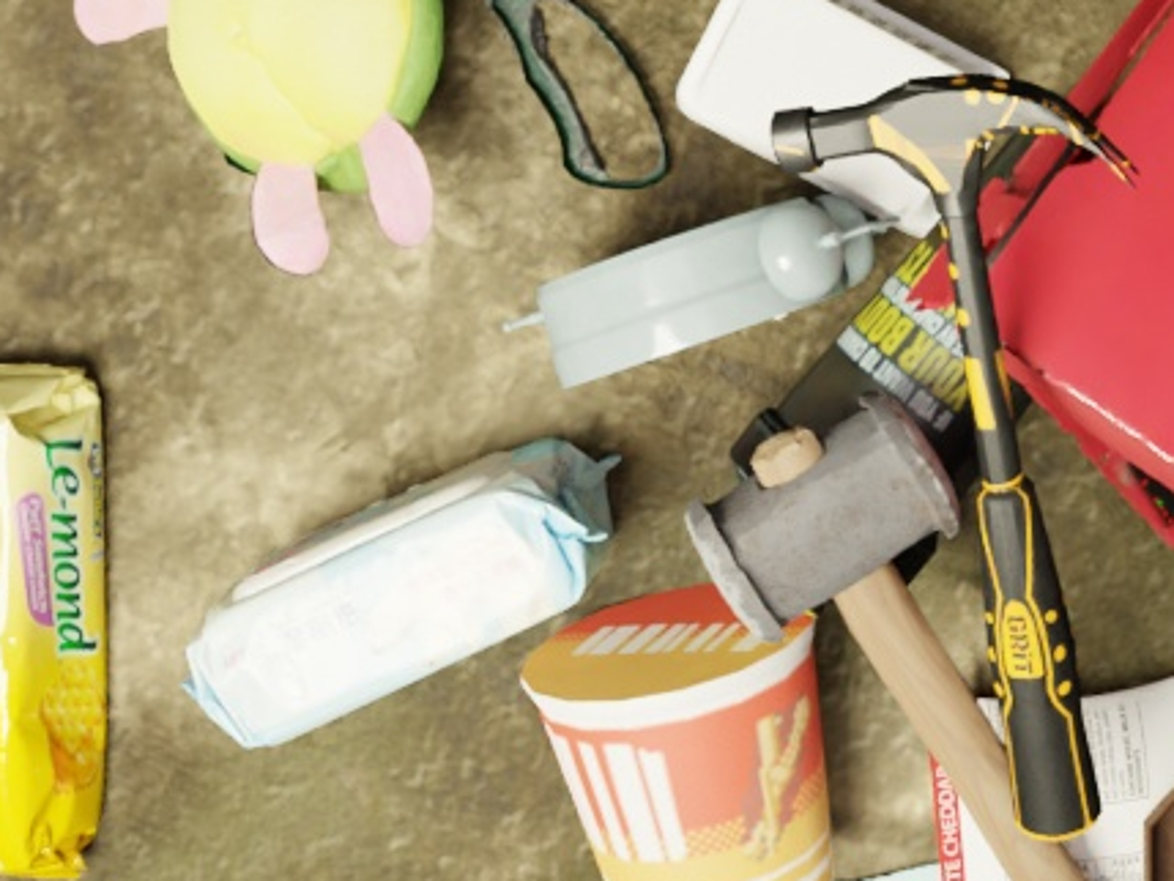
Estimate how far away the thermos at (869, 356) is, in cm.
104.7
